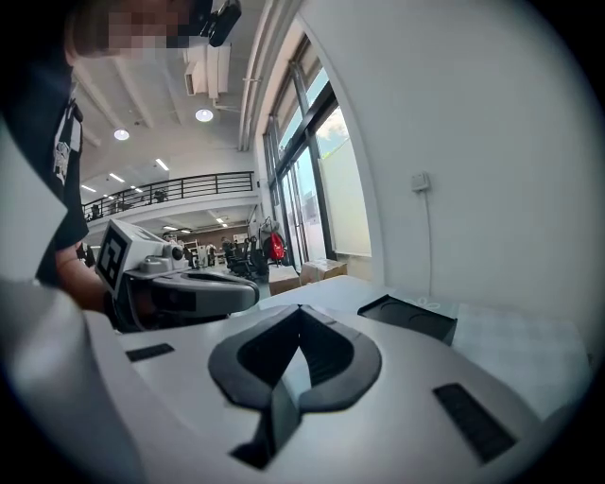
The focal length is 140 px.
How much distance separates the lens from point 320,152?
6.286ft

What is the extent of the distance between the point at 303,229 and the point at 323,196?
87.8cm

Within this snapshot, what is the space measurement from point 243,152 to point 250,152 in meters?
0.282

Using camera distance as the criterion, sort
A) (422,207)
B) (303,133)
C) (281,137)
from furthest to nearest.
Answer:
(281,137), (303,133), (422,207)

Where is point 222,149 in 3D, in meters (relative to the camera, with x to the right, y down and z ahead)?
(-2.845, -3.186, 4.198)

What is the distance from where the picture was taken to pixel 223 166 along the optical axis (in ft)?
14.291

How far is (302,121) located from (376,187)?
1.942 metres

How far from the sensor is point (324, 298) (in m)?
0.694

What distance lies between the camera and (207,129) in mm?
3768

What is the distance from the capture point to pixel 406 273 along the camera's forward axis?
71.5 cm

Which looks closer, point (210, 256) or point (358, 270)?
point (358, 270)

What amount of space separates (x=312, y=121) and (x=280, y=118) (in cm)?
251.2

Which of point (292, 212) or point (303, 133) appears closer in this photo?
point (303, 133)

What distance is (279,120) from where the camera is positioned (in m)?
3.404

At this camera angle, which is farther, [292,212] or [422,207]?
[292,212]

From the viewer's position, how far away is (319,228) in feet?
7.065

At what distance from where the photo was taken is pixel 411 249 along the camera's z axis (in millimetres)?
679

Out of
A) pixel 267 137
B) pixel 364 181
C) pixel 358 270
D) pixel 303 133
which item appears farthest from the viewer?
pixel 267 137

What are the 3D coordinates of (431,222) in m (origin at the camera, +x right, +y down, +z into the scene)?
(0.636, -0.083, 0.564)

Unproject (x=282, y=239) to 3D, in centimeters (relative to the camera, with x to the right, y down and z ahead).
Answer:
(-48.7, 0.4, 334.2)

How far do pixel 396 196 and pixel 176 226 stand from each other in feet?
19.680

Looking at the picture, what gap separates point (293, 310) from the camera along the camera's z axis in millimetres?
96

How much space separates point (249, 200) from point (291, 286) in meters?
4.199
